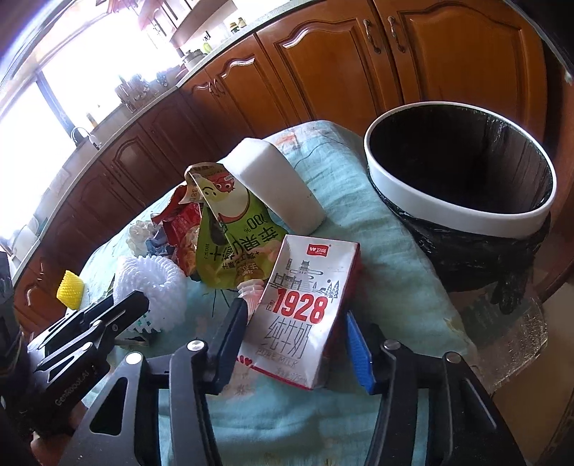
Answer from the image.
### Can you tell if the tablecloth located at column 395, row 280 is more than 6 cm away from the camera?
Yes.

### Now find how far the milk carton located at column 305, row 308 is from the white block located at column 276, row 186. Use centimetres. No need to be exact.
8 cm.

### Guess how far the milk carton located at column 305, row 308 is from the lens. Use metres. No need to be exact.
0.11 m.

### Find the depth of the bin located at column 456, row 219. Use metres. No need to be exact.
0.11 m.

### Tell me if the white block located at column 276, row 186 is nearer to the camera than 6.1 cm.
No.

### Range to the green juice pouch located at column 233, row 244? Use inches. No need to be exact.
6 in.

